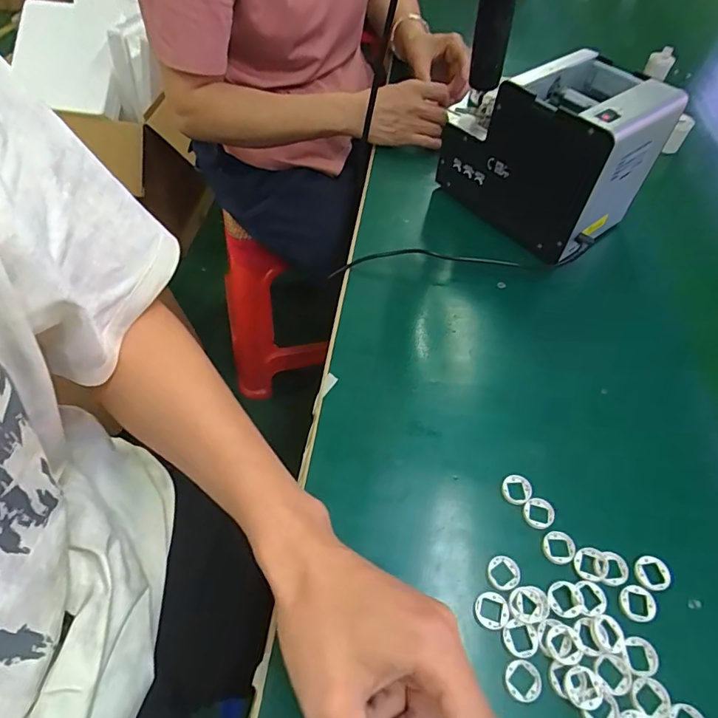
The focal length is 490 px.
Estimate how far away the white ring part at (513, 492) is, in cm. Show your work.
Opposite edges: (516, 474), (516, 505)
Actual size ≈ 2.4 cm
Size in pixels = 505 - 474 = 31 px
Depth = focal length · actual size / size in pixels = 490 · 2.4 / 31 = 37.9 cm
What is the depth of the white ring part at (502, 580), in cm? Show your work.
Opposite edges: (503, 555), (503, 591)
Actual size ≈ 2.5 cm
Size in pixels = 591 - 555 = 36 px
Depth = focal length · actual size / size in pixels = 490 · 2.5 / 36 = 34.0 cm
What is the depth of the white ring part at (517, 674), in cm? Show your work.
Opposite edges: (523, 659), (523, 703)
Actual size ≈ 2.7 cm
Size in pixels = 703 - 659 = 44 px
Depth = focal length · actual size / size in pixels = 490 · 2.7 / 44 = 30.1 cm
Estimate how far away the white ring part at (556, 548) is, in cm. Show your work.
Opposite edges: (559, 531), (559, 565)
Actual size ≈ 2.4 cm
Size in pixels = 565 - 531 = 34 px
Depth = focal length · actual size / size in pixels = 490 · 2.4 / 34 = 34.6 cm
